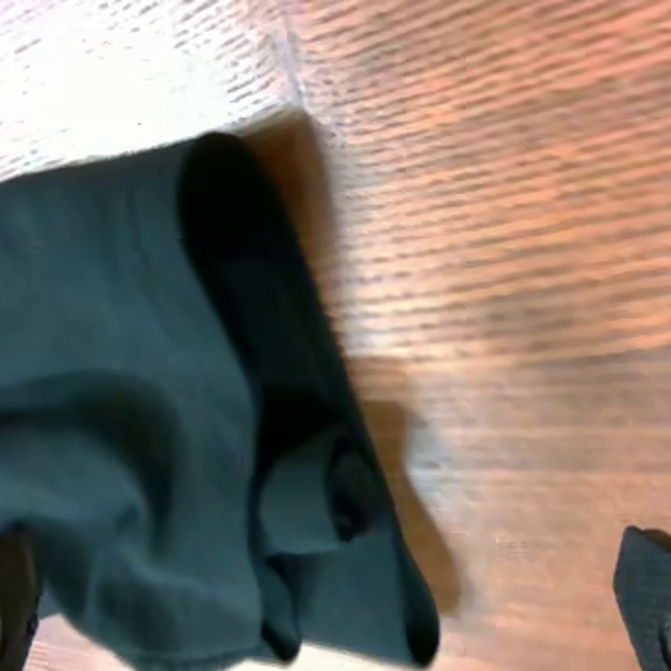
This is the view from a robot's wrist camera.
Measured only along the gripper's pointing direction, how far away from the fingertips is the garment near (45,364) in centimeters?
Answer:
Roughly 9.0 centimetres ahead of the tips.
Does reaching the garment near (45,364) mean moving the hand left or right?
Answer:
Going by the photo, left.
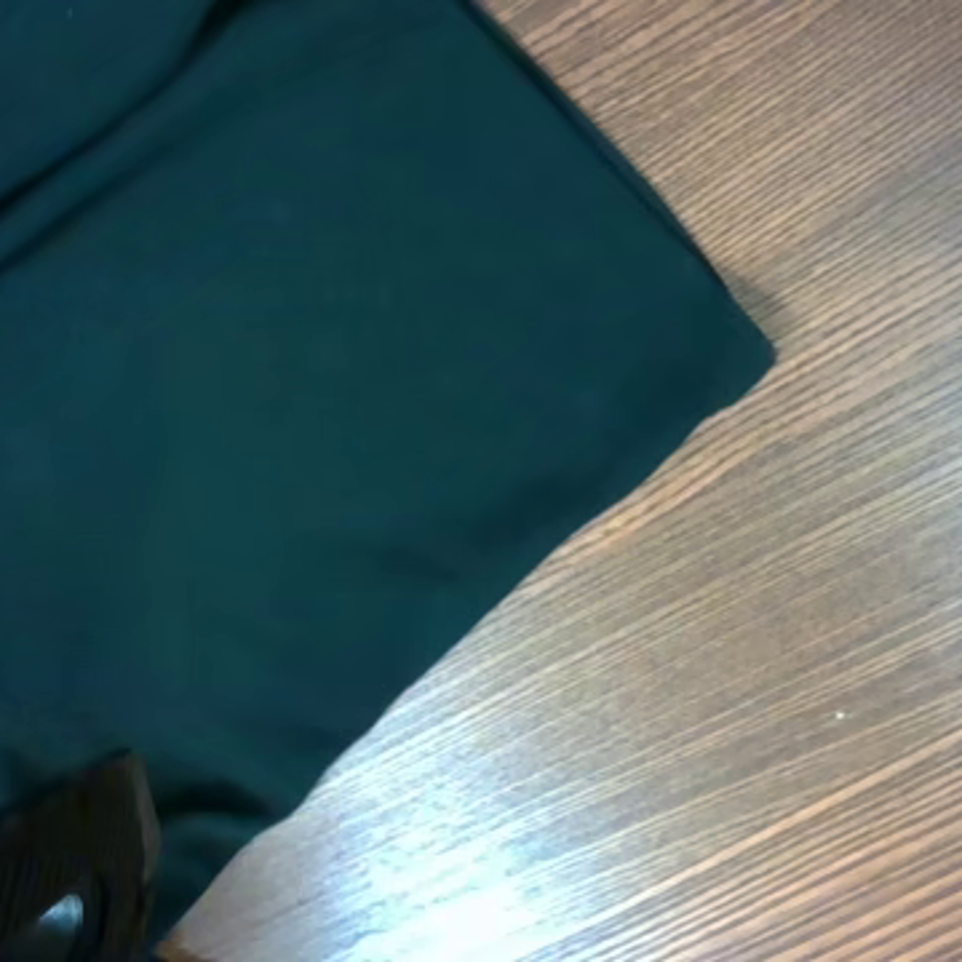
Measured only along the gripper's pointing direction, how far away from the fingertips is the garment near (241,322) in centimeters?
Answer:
Roughly 19.0 centimetres ahead of the tips.
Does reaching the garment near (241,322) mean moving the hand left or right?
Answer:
Going by the photo, left.
